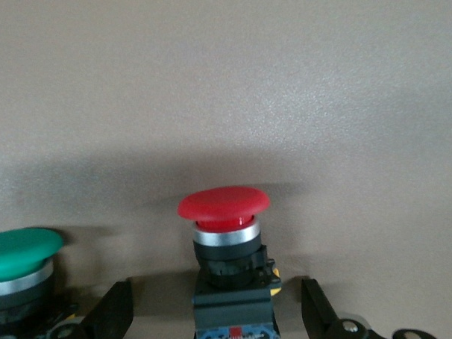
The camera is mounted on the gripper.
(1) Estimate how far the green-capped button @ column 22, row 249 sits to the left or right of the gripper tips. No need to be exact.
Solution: It comes to 8cm left.
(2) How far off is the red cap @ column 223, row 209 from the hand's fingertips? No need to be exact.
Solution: My estimate: 7cm.
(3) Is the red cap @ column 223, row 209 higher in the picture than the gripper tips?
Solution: Yes.
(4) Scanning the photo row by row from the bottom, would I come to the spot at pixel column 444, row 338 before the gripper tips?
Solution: Yes.
